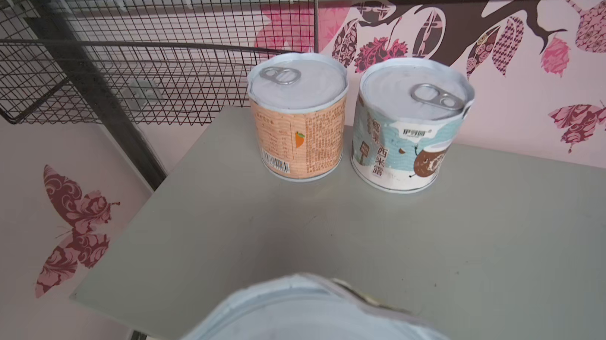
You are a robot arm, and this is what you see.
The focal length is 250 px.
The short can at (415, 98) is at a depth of 164 mm.
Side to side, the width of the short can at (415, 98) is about 67 mm.
